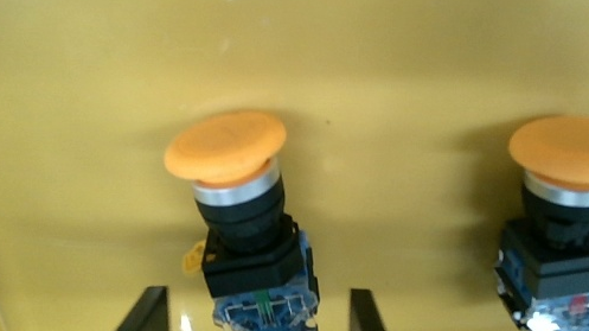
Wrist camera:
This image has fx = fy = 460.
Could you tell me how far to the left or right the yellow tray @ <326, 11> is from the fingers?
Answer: Right: 0.9 inches.
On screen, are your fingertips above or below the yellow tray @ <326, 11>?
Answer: Below.
